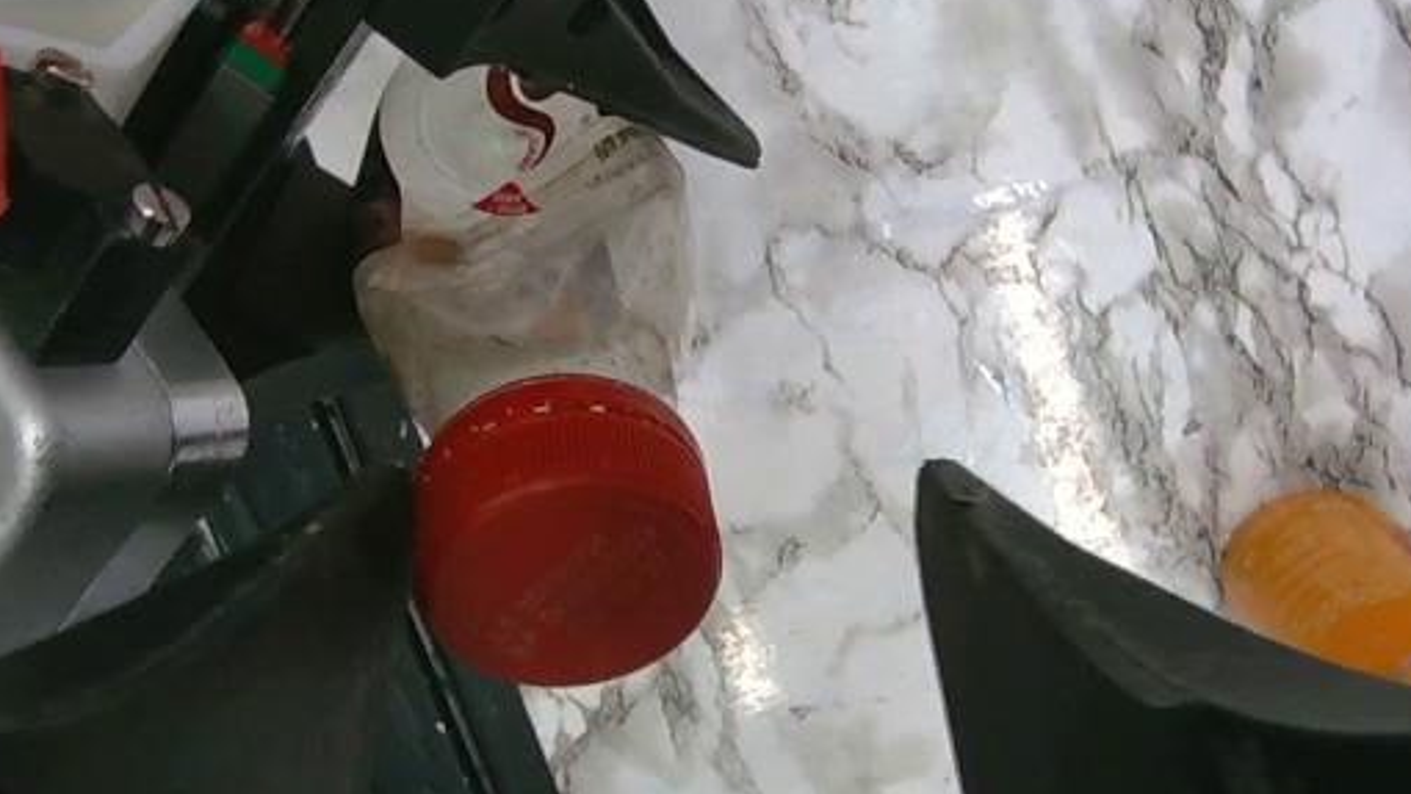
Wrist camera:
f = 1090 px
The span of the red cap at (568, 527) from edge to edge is 0.037 metres.
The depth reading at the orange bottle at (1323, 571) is 0.334 metres.
